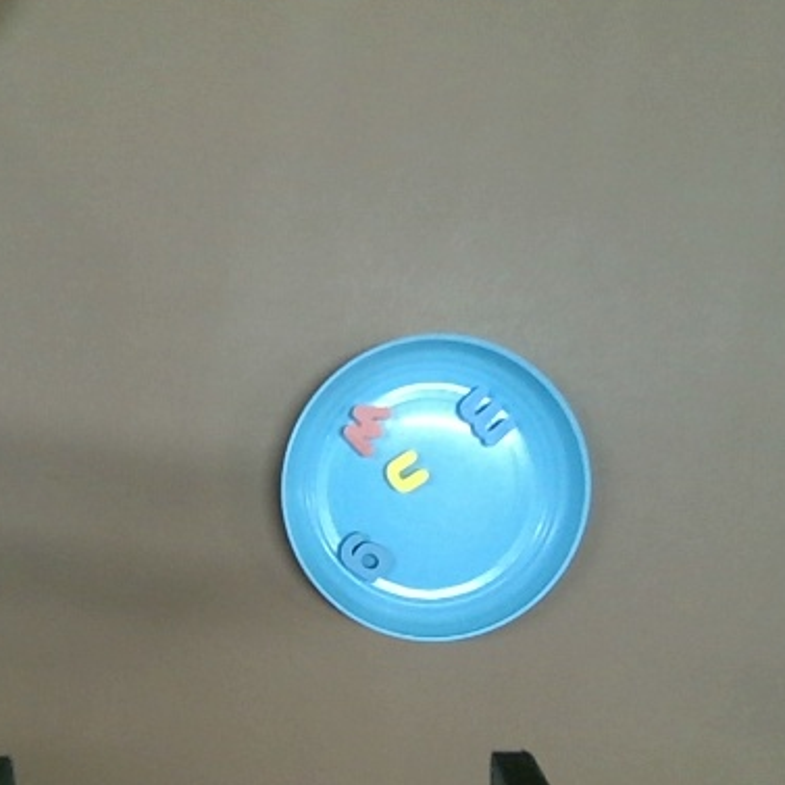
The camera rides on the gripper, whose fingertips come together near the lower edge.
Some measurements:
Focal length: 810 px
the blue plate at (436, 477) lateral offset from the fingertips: 99 mm right
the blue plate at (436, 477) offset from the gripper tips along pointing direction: 374 mm
